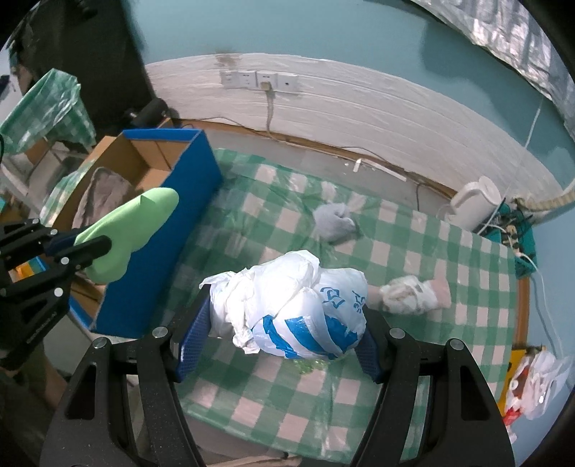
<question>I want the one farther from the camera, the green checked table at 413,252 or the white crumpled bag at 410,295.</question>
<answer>It would be the green checked table.</answer>
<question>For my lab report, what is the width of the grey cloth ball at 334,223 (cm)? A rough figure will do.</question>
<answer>5 centimeters, roughly.</answer>
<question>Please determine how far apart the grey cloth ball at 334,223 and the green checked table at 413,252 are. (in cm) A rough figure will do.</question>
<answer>It comes to 15 centimeters.</answer>
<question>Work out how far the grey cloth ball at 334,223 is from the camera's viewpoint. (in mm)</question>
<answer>Maybe 278 millimeters.</answer>
